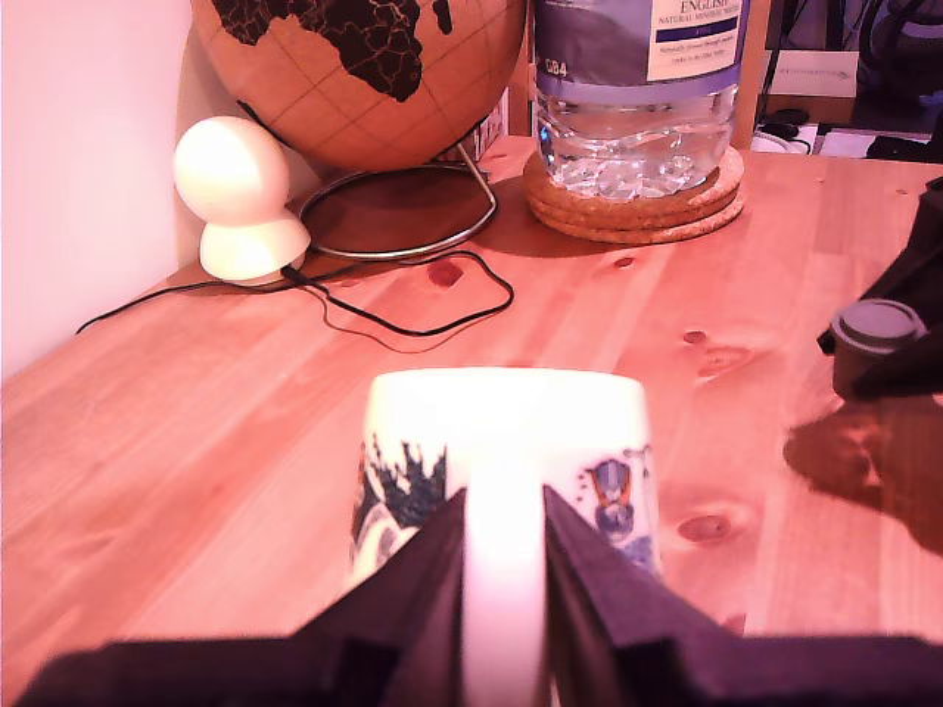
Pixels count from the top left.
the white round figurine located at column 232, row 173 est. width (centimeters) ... 7.0
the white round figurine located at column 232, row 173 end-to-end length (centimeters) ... 12.1
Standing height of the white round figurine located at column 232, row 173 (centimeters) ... 11.7
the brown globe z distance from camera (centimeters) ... 44.6
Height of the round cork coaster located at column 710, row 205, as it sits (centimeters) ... 3.2
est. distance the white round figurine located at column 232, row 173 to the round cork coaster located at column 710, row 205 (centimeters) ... 36.4
